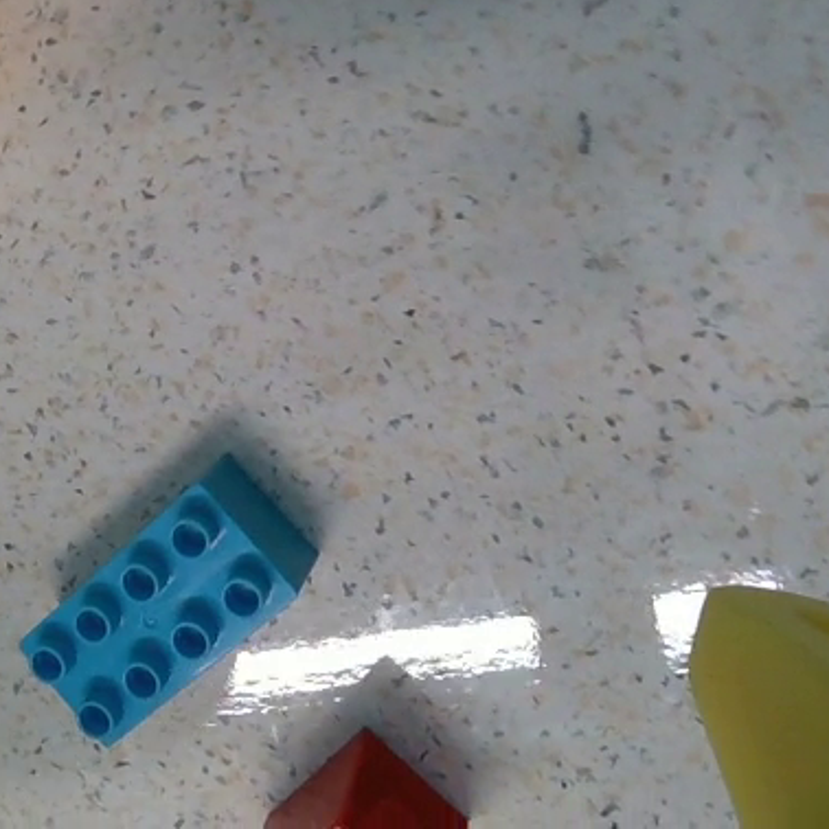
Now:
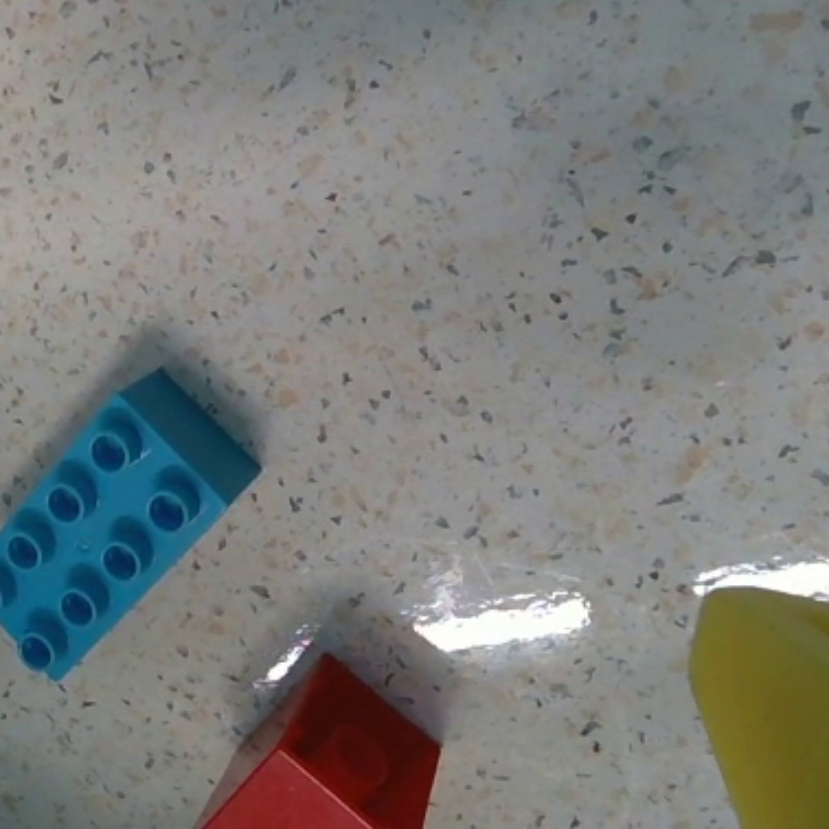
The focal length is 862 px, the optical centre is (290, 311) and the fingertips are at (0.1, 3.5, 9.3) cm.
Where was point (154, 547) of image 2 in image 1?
[221, 627]
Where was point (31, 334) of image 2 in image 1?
[100, 411]
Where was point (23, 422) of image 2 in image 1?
[83, 492]
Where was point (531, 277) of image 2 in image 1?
[590, 401]
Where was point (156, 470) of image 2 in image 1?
[232, 557]
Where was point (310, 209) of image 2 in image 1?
[388, 321]
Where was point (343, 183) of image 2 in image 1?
[421, 301]
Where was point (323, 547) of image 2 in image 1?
[371, 630]
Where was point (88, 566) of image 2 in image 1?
[153, 641]
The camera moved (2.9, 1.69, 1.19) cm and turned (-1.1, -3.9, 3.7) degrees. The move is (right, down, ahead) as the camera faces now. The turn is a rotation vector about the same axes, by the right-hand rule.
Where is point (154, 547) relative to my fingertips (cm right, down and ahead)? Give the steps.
In image 1: (221, 627)
Lens distortion: small
With the camera's turn undone = (221, 627) rotated by (1.1, 3.9, -3.7) degrees = (300, 610)
Parallax in x = 300 − 154 = 146 px
Pixels from centre = 300 − 290 = 10 px
Depth = (focal length × move right − pixels from centre × move ahead) / parallax = (862 × 2.9 − 10 × 1.19) / 146 = (2499.8 − 11.9) / 146 = 2487.9 / 146 = 17.0 cm
Right of the camera = (x − centre x) × depth / focal length = (154 − 290) × 17.0 / 862 = -2.7 cm
Down from the camera = (y − centre y) × depth / focal length = (547 − 311) × 17.0 / 862 = 4.7 cm
From the fingertips = (right, down, depth) − fingertips = (-2.7, 4.7, 17.0) − (0.1, 3.5, 9.3) = (-2.8, 1.2, 7.7) cm
Between the fingers? no
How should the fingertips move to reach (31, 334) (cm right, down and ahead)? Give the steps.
In image 1: (100, 411)
Lens distortion: small
With the camera's turn undone = (100, 411) rotated by (1.1, 3.9, -3.7) degrees = (167, 403)
Parallax in x = 167 − 31 = 136 px
Pixels from centre = 167 − 290 = -123 px
Depth = (focal length × move right − pixels from centre × move ahead) / parallax = (862 × 2.9 − (-123) × 1.19) / 136 = (2499.8 − (-146.37)) / 136 = 2646.17 / 136 = 19.5 cm
Right of the camera = (x − centre x) × depth / focal length = (31 − 290) × 19.5 / 862 = -5.9 cm
Down from the camera = (y − centre y) × depth / focal length = (334 − 311) × 19.5 / 862 = 0.5 cm
From the fingertips = (right, down, depth) − fingertips = (-5.9, 0.5, 19.5) − (0.1, 3.5, 9.3) = (-6.0, -3.0, 10.2) cm
Between the fingers? no
